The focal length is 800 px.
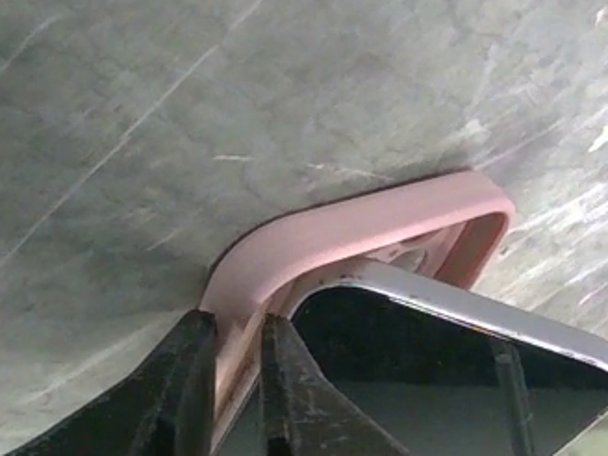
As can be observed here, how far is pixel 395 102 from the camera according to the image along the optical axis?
0.14 meters

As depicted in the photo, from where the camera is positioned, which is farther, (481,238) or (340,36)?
(481,238)

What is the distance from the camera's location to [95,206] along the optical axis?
0.11 m

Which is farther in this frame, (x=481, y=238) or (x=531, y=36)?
(x=481, y=238)

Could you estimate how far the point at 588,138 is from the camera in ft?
0.70

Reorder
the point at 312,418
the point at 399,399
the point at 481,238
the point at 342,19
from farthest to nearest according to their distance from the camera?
the point at 481,238 → the point at 399,399 → the point at 342,19 → the point at 312,418

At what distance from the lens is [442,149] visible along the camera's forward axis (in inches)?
6.54

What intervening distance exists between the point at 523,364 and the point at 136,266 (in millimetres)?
87

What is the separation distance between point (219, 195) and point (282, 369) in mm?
34

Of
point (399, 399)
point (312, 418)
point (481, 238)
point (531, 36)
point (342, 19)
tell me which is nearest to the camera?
point (312, 418)

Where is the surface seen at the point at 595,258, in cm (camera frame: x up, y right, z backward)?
(-1.2, 11.6, -32.4)

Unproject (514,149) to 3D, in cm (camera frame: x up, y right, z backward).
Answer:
(1.8, 4.9, -18.8)

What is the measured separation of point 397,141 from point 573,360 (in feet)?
0.20

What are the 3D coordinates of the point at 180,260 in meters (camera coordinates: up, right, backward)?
(-0.006, -0.022, -0.139)

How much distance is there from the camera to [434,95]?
0.15 meters

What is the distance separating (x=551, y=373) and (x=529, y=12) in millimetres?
77

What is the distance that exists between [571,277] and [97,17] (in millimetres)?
276

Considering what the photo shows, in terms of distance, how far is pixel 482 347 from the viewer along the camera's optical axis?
166 mm

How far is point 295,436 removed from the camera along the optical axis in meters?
0.09

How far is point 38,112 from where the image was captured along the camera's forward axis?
0.09 m

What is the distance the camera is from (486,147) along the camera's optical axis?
178mm

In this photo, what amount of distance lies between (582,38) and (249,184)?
0.261 feet

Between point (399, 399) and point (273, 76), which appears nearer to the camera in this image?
point (273, 76)
